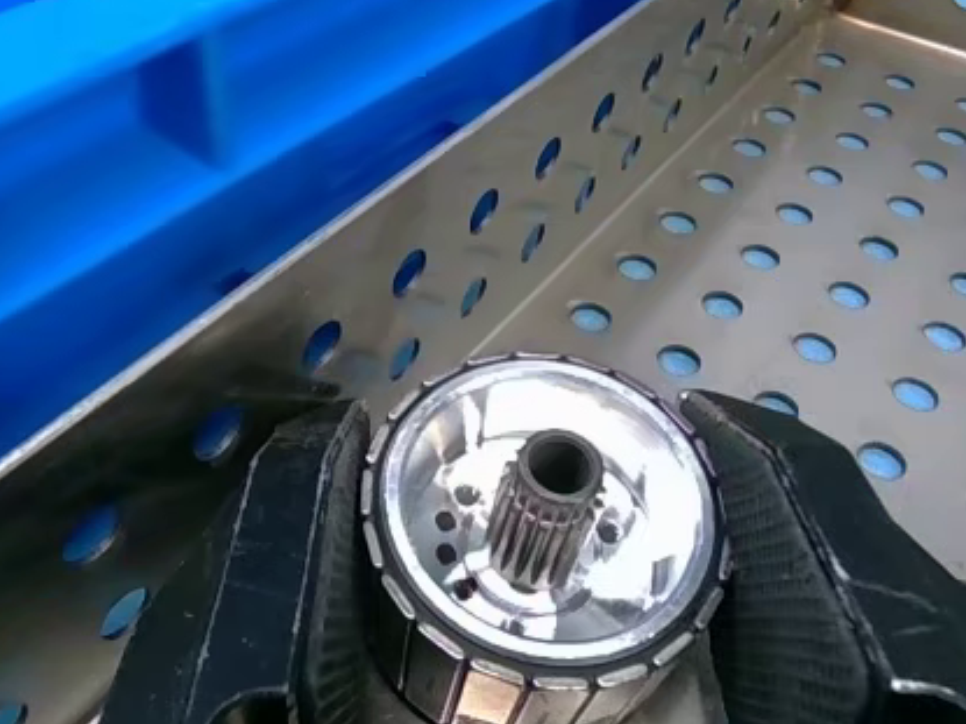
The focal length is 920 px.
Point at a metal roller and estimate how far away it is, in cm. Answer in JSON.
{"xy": [536, 541], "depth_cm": 8.3}
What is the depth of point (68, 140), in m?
0.093
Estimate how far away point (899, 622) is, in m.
0.062
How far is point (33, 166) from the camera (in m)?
0.091
